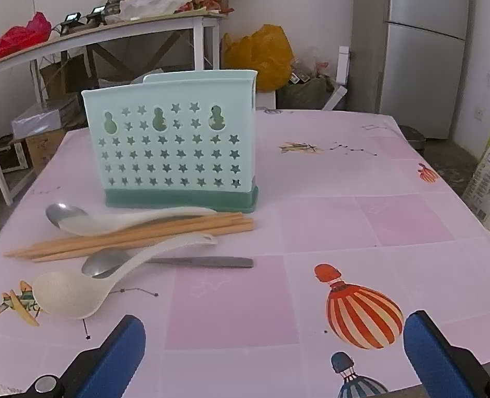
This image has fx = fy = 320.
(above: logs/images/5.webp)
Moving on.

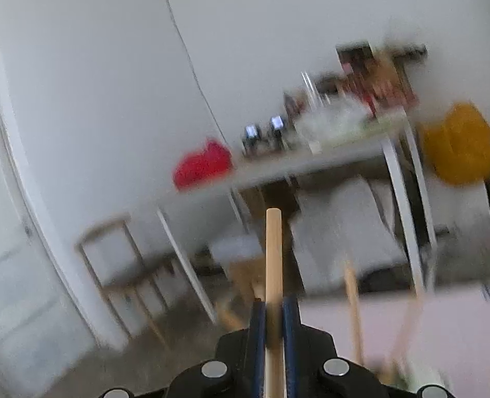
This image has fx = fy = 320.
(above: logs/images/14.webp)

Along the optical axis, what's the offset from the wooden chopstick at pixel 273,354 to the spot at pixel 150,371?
Approximately 1.263 m.
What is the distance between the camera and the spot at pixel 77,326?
1.763 m or so.
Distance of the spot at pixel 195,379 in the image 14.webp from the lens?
Looks like 0.070 m.
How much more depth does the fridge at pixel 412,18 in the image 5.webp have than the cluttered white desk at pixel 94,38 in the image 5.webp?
Something like 0.480 m.
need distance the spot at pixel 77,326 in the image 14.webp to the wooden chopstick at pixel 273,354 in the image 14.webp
roughly 2.140 m
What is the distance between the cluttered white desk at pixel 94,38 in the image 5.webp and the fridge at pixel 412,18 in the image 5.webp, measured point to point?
I'd say 1.627 m.
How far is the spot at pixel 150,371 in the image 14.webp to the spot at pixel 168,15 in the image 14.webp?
approx 2.809 m
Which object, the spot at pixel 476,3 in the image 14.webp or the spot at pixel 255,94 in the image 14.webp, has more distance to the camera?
The spot at pixel 255,94 in the image 14.webp is further.
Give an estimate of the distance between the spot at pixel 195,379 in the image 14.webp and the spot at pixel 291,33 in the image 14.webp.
It's about 2.372 m.
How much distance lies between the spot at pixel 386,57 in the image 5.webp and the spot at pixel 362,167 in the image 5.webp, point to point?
1.514 m
